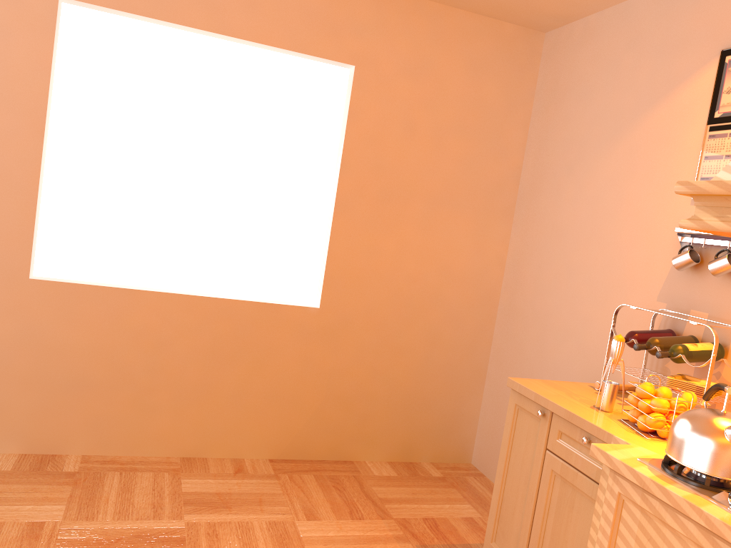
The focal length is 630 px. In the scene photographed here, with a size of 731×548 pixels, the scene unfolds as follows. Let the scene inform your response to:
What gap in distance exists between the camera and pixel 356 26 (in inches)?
136

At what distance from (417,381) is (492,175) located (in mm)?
1326

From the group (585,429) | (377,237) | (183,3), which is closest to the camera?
(585,429)

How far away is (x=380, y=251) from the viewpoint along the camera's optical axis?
3.66m

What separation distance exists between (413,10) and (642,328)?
2098 millimetres

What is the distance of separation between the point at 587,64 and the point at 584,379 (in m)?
1.67

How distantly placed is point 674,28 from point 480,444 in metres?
2.53

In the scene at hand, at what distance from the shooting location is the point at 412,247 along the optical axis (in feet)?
12.2

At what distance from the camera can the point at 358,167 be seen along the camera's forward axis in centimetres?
356

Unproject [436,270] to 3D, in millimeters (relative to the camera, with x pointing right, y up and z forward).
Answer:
(425, 23, 3788)

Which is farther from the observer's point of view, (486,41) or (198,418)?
(486,41)

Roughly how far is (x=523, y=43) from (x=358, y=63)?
105cm

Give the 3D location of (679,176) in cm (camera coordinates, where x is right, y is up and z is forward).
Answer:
(134, 41, 270)

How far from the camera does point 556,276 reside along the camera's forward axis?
3426mm

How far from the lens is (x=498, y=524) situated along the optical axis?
2629 millimetres

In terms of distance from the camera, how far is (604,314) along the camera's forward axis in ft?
9.96

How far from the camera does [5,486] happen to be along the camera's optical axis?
2858mm

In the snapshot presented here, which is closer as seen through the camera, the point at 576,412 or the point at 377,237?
the point at 576,412

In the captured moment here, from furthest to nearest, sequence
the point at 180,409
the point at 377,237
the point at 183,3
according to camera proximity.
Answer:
the point at 377,237, the point at 180,409, the point at 183,3

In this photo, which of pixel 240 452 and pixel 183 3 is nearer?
pixel 183 3

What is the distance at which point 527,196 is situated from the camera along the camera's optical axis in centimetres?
378

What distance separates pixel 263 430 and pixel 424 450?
3.36ft

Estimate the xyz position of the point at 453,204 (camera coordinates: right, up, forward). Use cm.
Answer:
(52, 41, 377)
